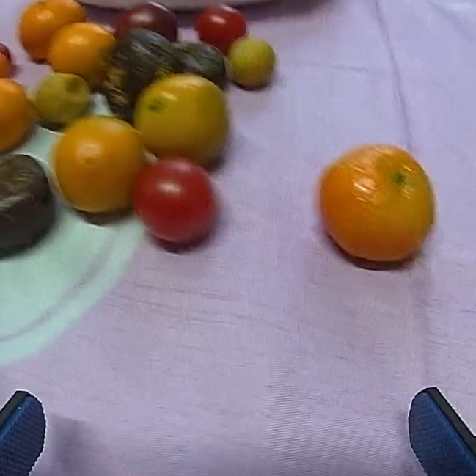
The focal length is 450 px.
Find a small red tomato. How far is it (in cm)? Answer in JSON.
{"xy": [174, 202], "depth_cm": 14.7}
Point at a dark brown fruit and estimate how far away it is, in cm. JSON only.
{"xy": [7, 208], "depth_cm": 15.0}
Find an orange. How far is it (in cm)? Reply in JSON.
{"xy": [374, 192], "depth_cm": 14.2}
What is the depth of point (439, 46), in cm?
25.4
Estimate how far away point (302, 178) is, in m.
0.183
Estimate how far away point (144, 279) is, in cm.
15.5
